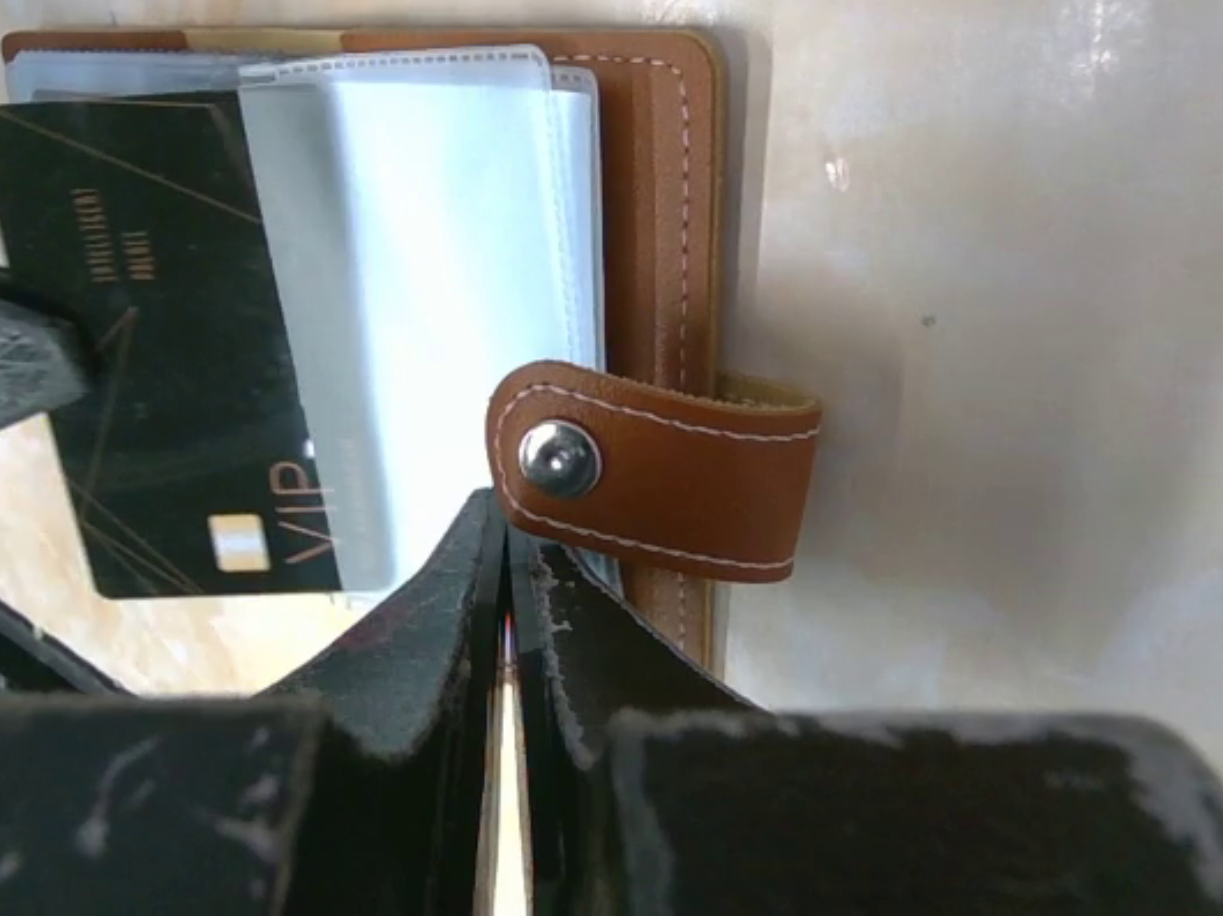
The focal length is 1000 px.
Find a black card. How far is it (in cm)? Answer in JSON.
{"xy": [118, 176], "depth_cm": 15.1}
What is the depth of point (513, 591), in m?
0.107
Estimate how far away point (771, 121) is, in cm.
11.3
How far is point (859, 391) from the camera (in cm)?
11.7
